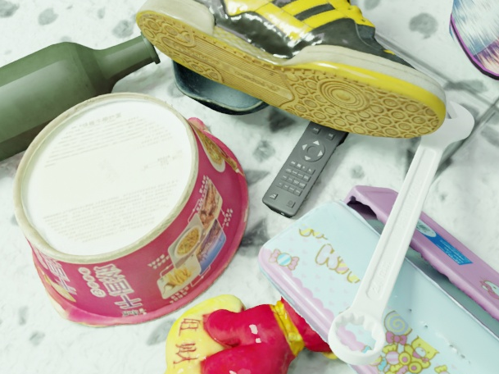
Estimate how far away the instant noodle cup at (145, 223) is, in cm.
56.5
